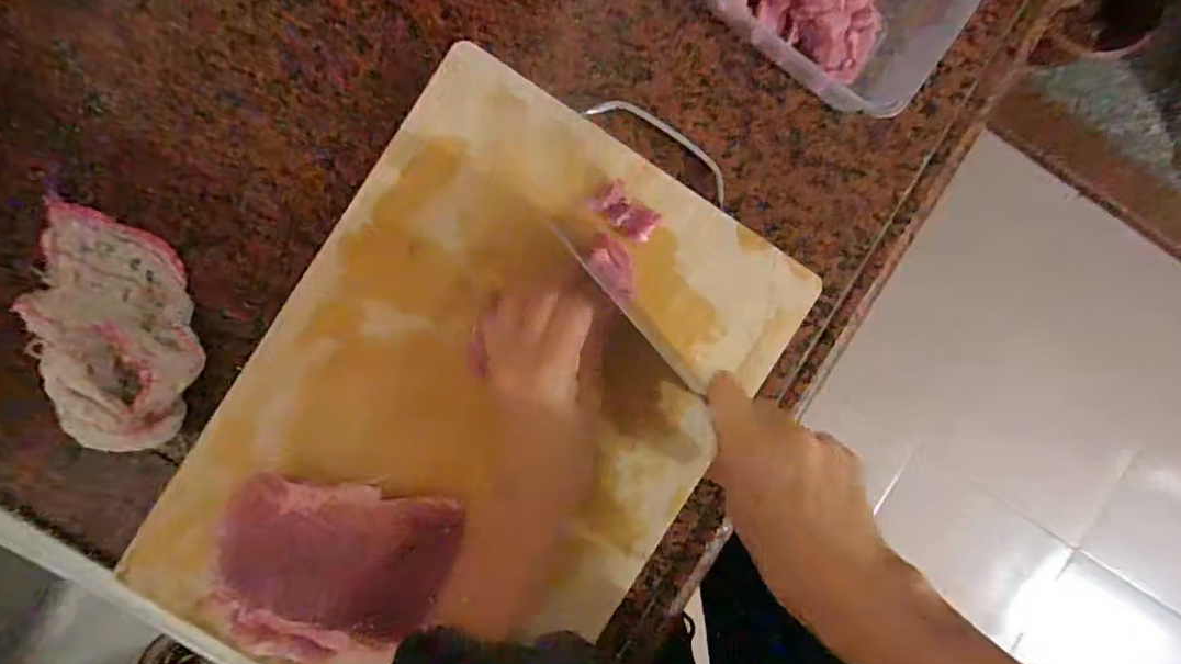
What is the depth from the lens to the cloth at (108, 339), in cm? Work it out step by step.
Edge pixels: (102, 212), (102, 452)
Actual span parallel to the image plane: about 14.4 cm
Span in the image = 452 - 212 = 240 px
Focal length: about 640 px
Depth = focal length * actual span / span in the image = 640 * 14.4 / 240 = 38.4 cm
